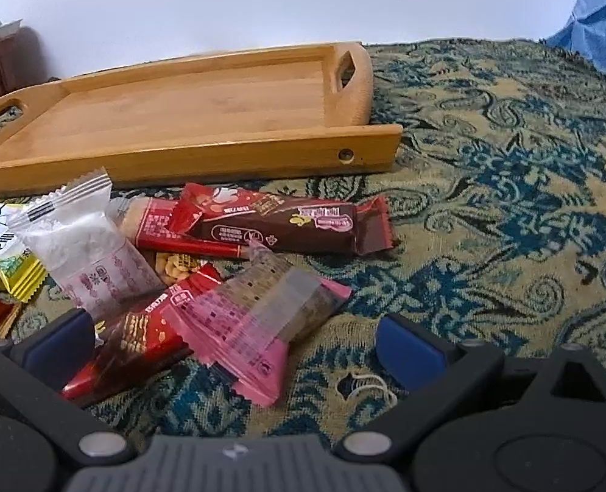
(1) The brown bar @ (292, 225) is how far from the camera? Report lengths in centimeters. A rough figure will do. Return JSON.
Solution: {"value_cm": 19}
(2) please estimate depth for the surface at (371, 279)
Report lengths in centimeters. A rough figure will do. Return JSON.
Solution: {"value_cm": 19}
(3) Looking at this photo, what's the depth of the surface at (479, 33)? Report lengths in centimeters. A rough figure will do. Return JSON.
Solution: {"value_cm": 63}
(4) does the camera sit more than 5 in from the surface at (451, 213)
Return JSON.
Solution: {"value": true}
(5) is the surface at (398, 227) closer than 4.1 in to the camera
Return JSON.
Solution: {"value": false}
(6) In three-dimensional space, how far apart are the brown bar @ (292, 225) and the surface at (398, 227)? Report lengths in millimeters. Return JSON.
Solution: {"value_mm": 52}
